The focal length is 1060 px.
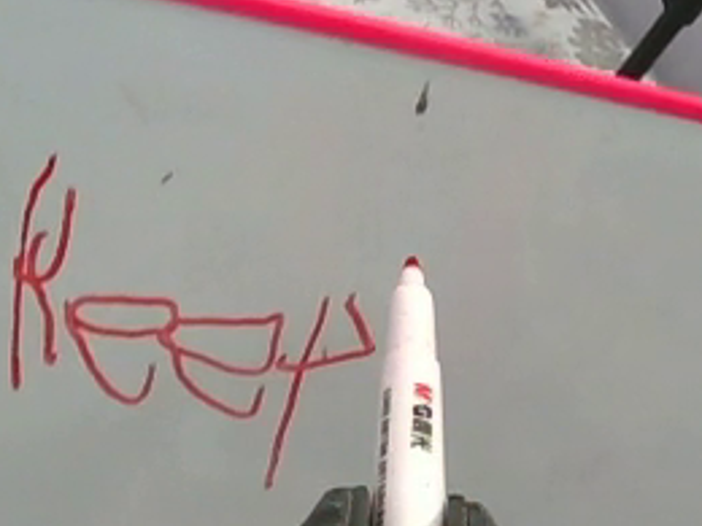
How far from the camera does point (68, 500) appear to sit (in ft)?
0.91

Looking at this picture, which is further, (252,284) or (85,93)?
(252,284)

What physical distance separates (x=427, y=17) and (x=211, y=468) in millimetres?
523

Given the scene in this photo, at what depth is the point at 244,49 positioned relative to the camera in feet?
0.76

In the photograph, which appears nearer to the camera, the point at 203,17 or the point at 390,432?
the point at 390,432

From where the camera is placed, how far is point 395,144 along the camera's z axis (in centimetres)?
25.0

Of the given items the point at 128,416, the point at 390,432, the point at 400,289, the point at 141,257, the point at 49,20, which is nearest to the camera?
the point at 390,432

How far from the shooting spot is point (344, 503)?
134mm

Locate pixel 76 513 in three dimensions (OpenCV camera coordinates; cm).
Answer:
(-7.2, 6.6, 27.8)

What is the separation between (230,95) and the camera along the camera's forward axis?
23.5cm

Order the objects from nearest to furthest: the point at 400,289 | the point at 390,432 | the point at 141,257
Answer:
1. the point at 390,432
2. the point at 400,289
3. the point at 141,257

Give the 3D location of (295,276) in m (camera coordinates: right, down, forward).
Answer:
(-0.013, 0.004, 0.261)

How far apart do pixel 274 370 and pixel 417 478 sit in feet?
0.46

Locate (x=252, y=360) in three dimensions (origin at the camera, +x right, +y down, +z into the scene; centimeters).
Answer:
(-2.5, 2.5, 27.0)

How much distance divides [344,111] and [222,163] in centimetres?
2.9

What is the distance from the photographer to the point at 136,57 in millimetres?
226

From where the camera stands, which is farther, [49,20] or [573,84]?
[573,84]

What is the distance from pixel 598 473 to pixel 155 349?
0.504 ft

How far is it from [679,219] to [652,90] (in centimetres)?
4.1

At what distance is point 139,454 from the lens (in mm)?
275

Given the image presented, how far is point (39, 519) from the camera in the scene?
276mm

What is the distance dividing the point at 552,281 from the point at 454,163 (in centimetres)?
4.9

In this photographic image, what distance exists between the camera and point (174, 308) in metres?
0.26
